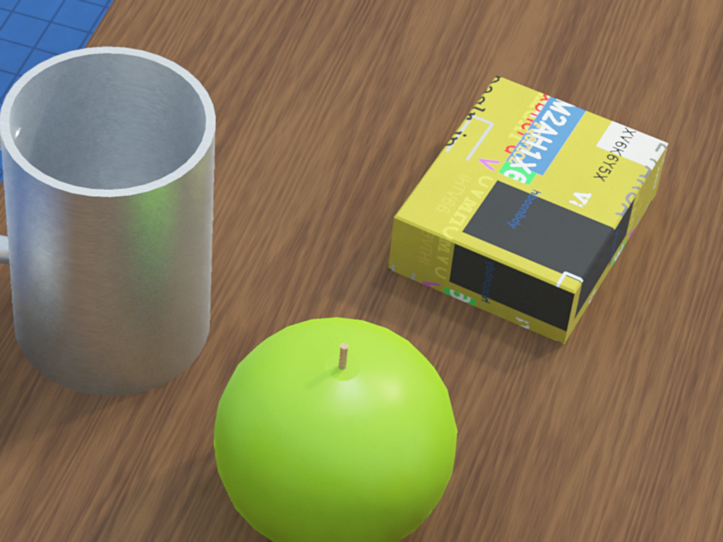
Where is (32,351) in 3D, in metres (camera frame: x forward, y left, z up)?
(0.780, 0.114, -0.028)

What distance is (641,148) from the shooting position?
0.839m

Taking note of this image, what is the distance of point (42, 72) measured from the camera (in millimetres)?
743

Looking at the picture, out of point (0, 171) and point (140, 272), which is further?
point (0, 171)

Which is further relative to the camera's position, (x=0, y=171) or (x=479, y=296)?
(x=0, y=171)

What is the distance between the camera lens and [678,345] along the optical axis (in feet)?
2.669

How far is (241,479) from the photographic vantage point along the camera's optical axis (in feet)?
2.315

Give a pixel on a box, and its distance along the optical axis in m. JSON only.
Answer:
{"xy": [527, 208], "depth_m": 0.814}

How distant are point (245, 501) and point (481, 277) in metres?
0.144

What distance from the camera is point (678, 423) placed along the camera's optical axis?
789mm

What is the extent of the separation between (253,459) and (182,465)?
0.227 feet

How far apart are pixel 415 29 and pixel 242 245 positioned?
141 mm

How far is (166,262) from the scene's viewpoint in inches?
29.09

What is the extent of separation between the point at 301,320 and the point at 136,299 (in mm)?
84

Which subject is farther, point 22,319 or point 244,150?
point 244,150

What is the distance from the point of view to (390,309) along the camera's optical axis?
2.677ft

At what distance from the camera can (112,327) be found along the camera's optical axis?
753 mm

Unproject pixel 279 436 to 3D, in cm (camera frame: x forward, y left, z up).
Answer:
(69.4, 2.5, -5.1)
